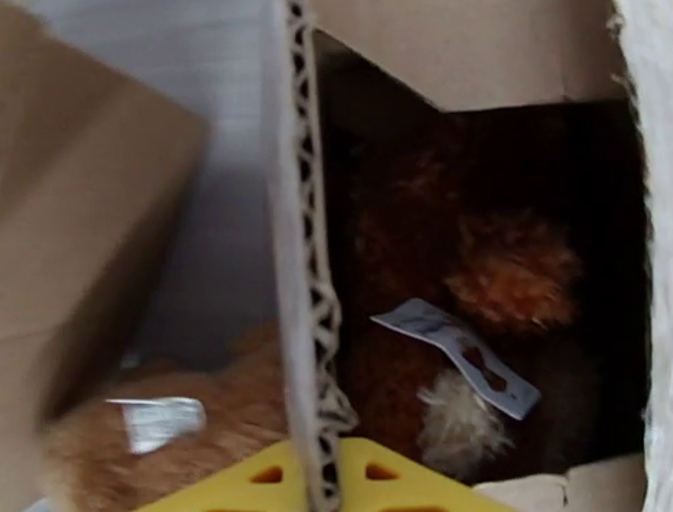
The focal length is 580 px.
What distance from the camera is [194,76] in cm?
30.4

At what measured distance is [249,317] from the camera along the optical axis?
0.31m

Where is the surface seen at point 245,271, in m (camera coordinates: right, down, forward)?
(-0.048, 0.008, 0.307)

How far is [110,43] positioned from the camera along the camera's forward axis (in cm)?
30.7

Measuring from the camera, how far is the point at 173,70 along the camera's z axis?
0.30 meters

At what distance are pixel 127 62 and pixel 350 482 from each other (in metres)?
0.30

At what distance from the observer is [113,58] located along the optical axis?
30.8cm

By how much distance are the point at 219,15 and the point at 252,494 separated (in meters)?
0.29

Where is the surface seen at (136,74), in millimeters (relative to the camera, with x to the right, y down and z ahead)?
(-115, -102, 307)

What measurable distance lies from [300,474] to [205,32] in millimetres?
280

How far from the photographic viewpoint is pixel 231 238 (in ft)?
1.01

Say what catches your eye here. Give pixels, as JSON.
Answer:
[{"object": "plush toy", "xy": [475, 269]}, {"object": "white tag", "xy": [456, 352]}]

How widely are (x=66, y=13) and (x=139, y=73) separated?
72 millimetres

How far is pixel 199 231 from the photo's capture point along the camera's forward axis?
12.13 inches

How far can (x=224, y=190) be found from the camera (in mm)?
306
